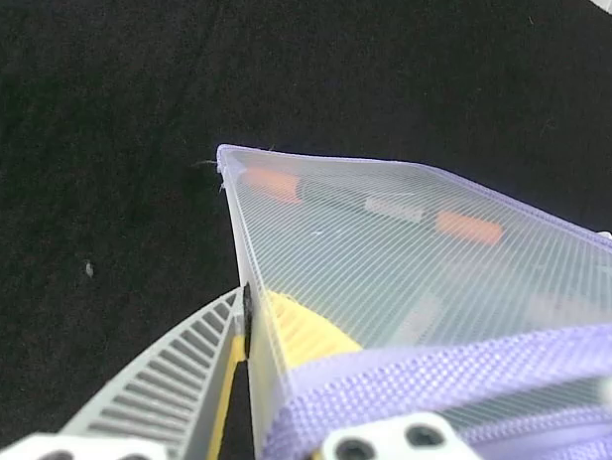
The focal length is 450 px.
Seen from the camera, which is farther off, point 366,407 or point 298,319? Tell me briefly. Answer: Point 298,319, by depth.
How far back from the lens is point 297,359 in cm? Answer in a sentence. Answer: Point 297,359 sits about 9.9 cm away.
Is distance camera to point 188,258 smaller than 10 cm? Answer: No.
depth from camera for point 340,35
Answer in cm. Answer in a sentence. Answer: I'd estimate 29.0 cm.
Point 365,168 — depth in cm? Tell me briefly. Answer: About 30.4 cm.
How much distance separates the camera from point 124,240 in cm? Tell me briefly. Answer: About 27.0 cm.
